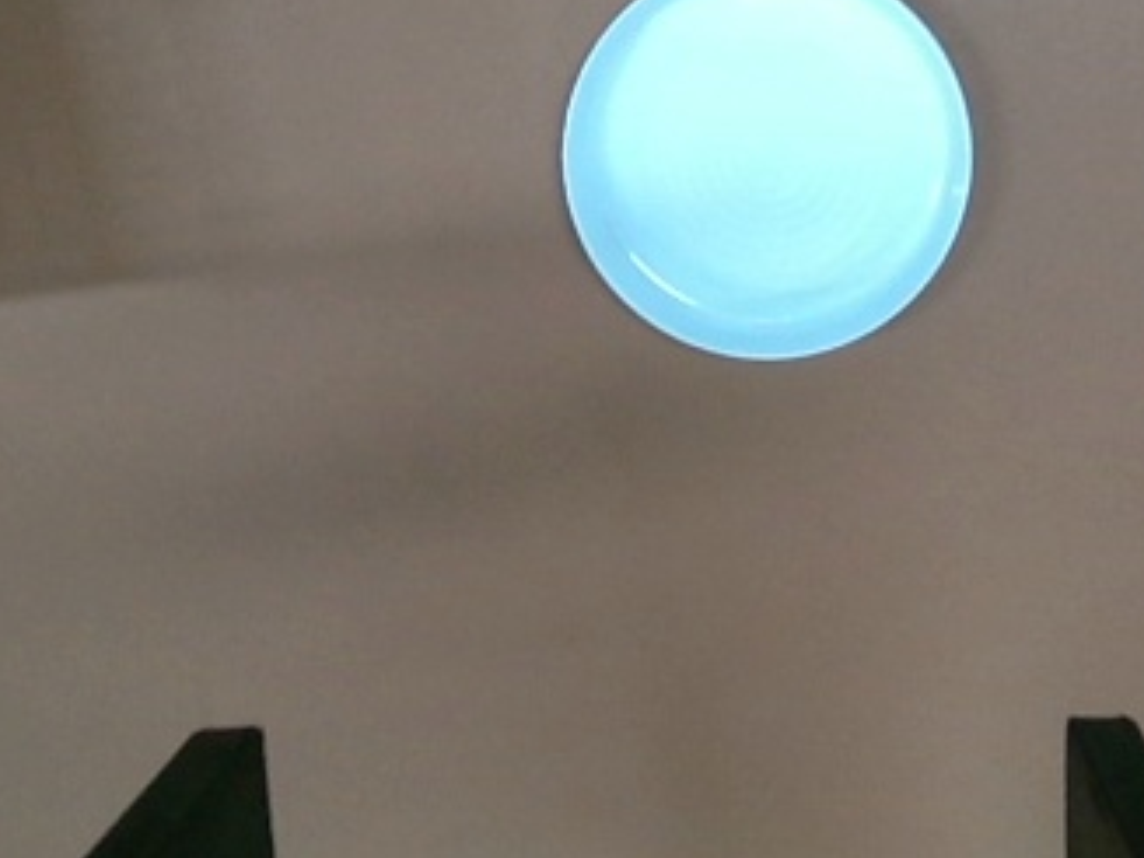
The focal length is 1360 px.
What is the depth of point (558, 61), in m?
0.62
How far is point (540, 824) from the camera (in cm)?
70.2
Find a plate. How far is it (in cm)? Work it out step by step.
Location: (767, 152)
Edge pixels: (561, 155), (974, 155)
Apparent size = 974 - 561 = 413 px
Actual size ~ 18.7 cm
Distance = focal length * actual size / apparent size = 1360 * 18.7 / 413 = 61.6 cm
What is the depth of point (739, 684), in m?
0.68
